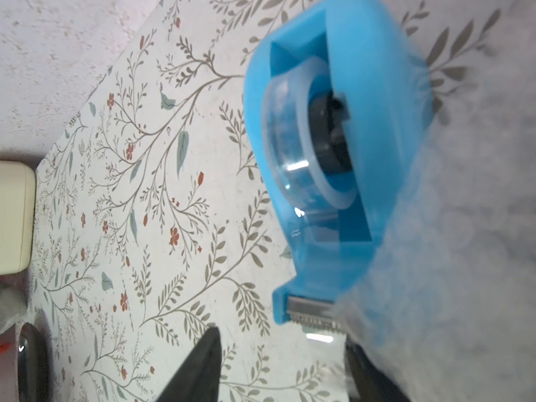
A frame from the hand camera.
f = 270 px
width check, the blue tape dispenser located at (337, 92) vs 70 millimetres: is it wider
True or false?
False

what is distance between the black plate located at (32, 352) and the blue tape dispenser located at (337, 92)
~61.5 centimetres

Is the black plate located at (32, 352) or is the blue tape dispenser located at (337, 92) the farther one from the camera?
The black plate

